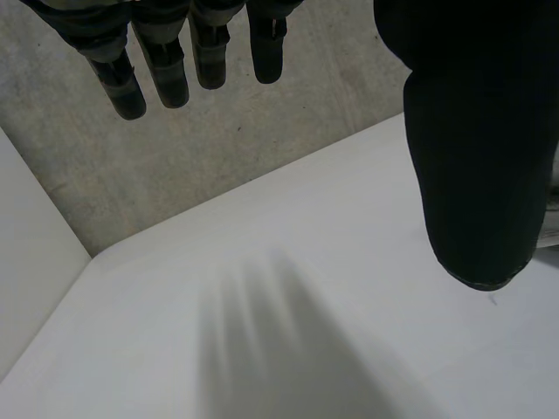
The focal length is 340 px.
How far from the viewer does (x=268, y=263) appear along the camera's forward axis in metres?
0.380

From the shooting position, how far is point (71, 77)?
0.563 m

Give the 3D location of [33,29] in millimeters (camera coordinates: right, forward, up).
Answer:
(-387, 534, 288)

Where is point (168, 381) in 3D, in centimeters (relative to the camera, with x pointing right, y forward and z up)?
(-8.8, 26.7, -13.2)

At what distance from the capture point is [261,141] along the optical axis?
0.657 meters

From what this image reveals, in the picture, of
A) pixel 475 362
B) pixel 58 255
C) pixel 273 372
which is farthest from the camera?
pixel 58 255

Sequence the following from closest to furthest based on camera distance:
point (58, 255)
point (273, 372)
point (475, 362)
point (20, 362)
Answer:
point (475, 362), point (273, 372), point (20, 362), point (58, 255)

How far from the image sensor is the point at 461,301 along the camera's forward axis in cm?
23.0

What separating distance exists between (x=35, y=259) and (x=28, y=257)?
1.2 cm

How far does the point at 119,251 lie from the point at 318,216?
0.362 m

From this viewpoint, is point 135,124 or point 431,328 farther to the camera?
point 135,124

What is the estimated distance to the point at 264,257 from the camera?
39.6 centimetres

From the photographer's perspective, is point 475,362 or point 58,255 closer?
point 475,362

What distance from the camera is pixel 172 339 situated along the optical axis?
0.313 m

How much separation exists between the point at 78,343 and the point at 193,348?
0.159 meters

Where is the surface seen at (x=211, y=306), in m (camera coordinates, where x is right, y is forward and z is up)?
(-0.068, 0.341, -0.094)

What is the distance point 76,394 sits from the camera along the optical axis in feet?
0.949

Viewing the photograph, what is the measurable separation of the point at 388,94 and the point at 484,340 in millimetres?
581

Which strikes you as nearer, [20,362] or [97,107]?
[20,362]

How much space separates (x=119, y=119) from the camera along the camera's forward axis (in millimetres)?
597

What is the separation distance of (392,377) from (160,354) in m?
0.200

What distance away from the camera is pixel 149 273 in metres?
0.464

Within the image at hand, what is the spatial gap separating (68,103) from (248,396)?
1.877 ft
